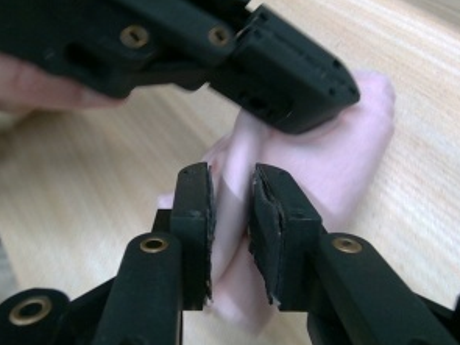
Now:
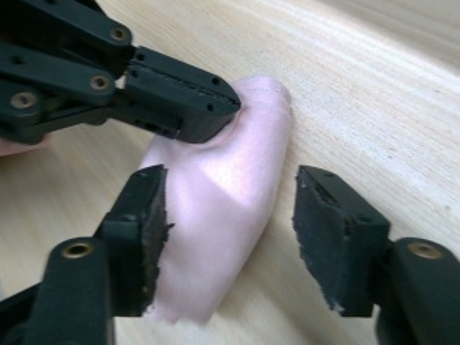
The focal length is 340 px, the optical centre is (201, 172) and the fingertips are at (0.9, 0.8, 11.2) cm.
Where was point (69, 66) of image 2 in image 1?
[186, 9]
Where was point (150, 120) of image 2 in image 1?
[259, 95]
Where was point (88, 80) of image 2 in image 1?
[207, 30]
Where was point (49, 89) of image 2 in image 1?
[159, 31]
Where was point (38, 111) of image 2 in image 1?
[149, 54]
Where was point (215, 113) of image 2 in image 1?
[337, 99]
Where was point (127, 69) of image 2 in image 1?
[245, 29]
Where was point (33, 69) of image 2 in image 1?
[148, 2]
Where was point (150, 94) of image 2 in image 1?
[271, 62]
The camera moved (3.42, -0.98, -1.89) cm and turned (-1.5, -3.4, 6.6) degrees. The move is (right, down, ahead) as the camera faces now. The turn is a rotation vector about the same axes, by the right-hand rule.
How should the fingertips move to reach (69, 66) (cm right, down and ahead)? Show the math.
In image 1: (186, 9)
Lens distortion: small
Without the rotation = (186, 9) rotated by (1.5, 3.4, -6.6) degrees = (187, 0)
Parallax in x = 187 - 69 = 118 px
Pixels from centre = 187 - 201 = -14 px
Depth = (focal length * move right - pixels from centre * move ahead) / parallax = (340 * 3.42 - (-14) * (-1.89)) / 118 = (1162.8 - 26.46) / 118 = 1136.34 / 118 = 9.6 cm
Right of the camera = (x - centre x) * depth / focal length = (69 - 201) * 9.6 / 340 = -3.7 cm
Down from the camera = (y - centre y) * depth / focal length = (66 - 172) * 9.6 / 340 = -3.0 cm
From the fingertips = (right, down, depth) - fingertips = (-3.7, -3.0, 9.6) - (0.9, 0.8, 11.2) = (-4.6, -3.8, -1.6) cm
Would closing now pinch that exact spot? no
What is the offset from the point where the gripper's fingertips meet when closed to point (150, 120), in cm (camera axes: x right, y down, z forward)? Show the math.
In image 1: (259, 95)
Lens distortion: small
Without the rotation = (259, 95) rotated by (1.5, 3.4, -6.6) degrees = (270, 77)
Parallax in x = 270 - 150 = 120 px
Pixels from centre = 270 - 201 = 69 px
Depth = (focal length * move right - pixels from centre * move ahead) / parallax = (340 * 3.42 - 69 * (-1.89)) / 120 = (1162.8 - (-130.41)) / 120 = 1293.21 / 120 = 10.8 cm
Right of the camera = (x - centre x) * depth / focal length = (150 - 201) * 10.8 / 340 = -1.6 cm
Down from the camera = (y - centre y) * depth / focal length = (120 - 172) * 10.8 / 340 = -1.7 cm
From the fingertips = (right, down, depth) - fingertips = (-1.6, -1.7, 10.8) - (0.9, 0.8, 11.2) = (-2.5, -2.5, -0.4) cm
Would closing now pinch that exact spot? no
